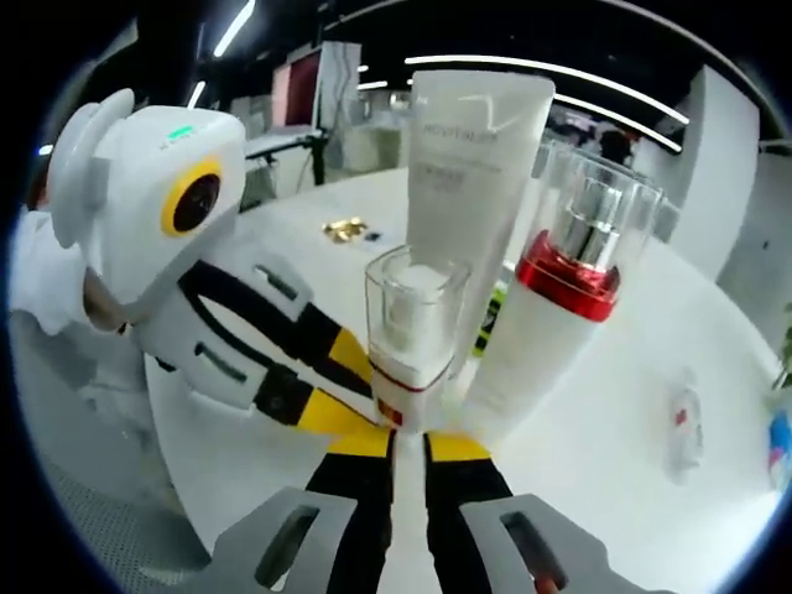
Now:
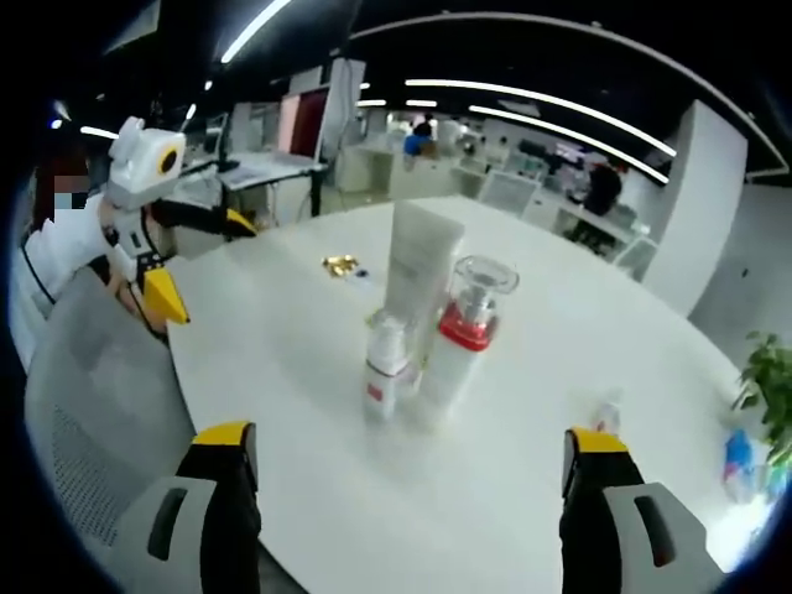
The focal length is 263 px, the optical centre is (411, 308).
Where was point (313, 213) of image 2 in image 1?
[316, 184]
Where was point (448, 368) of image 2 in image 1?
[535, 350]
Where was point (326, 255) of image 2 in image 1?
[328, 221]
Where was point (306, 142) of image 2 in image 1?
[302, 111]
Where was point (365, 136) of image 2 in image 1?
[370, 117]
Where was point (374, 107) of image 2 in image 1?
[375, 89]
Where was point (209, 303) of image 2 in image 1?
hidden
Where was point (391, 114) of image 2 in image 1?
[394, 95]
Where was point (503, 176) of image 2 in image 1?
hidden
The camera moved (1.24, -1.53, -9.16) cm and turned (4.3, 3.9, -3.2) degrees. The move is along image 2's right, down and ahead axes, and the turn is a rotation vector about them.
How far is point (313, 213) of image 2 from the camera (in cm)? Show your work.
Same point in image 1: (316, 184)
Lens distortion: too large to triangulate
Estimated depth ≈ 84.9 cm
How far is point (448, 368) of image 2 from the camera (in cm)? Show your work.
Same point in image 1: (535, 350)
Lens distortion: too large to triangulate
Estimated depth ≈ 18.2 cm
